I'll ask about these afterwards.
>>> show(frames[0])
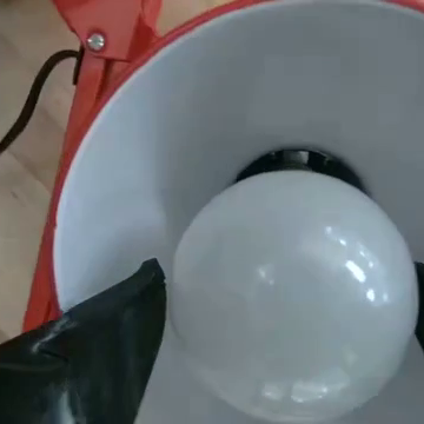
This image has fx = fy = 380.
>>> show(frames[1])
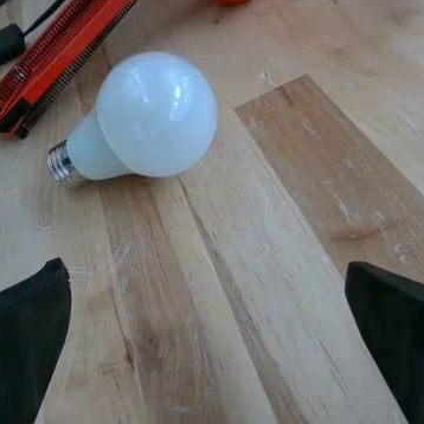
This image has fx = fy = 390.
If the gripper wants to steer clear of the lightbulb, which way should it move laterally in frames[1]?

right

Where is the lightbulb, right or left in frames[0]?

right

